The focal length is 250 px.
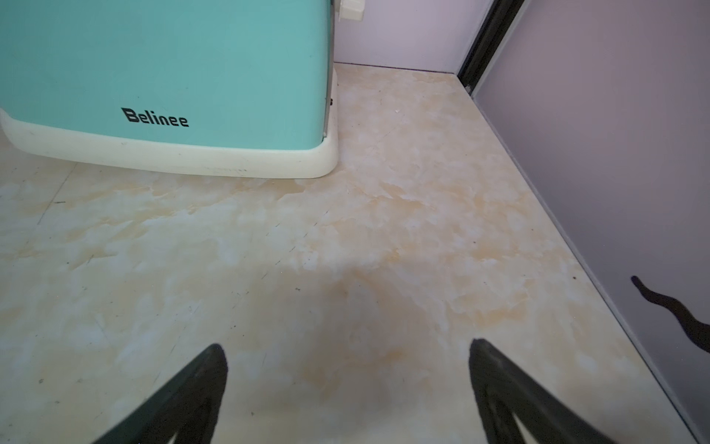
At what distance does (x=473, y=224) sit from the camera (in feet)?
0.88

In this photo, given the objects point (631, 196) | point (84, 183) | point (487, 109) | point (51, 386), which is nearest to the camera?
point (51, 386)

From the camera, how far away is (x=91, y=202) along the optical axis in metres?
0.21

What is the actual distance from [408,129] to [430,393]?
28.2cm

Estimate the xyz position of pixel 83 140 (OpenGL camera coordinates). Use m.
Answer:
(-0.208, 0.054, -0.196)

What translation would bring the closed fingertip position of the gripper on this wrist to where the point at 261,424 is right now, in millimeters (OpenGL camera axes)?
(-53, -69, -57)

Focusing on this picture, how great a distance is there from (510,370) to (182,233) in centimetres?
23.3

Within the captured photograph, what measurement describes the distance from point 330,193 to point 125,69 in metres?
0.17

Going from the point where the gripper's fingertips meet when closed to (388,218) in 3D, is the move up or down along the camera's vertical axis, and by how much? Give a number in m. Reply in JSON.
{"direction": "up", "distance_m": 0.047}

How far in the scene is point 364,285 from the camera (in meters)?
0.21

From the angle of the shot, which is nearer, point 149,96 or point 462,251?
point 149,96

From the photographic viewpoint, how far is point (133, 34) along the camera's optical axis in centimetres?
14.7

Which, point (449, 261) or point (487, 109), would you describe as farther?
point (487, 109)

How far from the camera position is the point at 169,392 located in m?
0.07

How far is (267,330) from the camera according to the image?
0.18 m

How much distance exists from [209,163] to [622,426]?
1.223 ft

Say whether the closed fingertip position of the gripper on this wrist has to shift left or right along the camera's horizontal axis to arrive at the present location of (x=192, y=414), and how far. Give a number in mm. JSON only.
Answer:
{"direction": "left", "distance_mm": 49}

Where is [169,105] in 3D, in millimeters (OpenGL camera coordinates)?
(-128, 73, -179)

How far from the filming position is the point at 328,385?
0.553 feet

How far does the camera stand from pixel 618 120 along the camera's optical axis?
25.3cm

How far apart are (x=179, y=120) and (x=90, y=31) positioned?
0.06m

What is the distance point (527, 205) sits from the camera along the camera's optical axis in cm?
30.1

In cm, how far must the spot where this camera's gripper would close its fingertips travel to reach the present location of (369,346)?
10.1

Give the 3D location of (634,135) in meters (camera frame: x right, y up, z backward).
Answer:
(0.282, 0.071, -0.242)

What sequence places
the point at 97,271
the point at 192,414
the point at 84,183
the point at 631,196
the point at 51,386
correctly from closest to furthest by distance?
1. the point at 192,414
2. the point at 51,386
3. the point at 97,271
4. the point at 84,183
5. the point at 631,196

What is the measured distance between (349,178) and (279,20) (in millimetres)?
152

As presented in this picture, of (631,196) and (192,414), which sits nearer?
(192,414)
